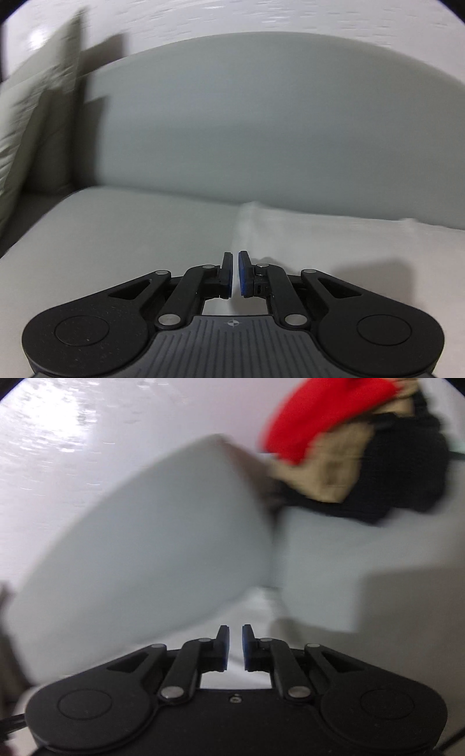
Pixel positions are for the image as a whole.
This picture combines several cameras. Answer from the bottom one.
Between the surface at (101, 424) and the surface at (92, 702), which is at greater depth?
The surface at (101, 424).
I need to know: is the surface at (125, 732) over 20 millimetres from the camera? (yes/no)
Yes.
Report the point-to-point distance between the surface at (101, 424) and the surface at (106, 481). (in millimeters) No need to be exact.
~142 millimetres.
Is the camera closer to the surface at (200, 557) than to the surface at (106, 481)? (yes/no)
Yes.
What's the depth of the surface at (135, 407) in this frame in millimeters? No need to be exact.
~308 millimetres.
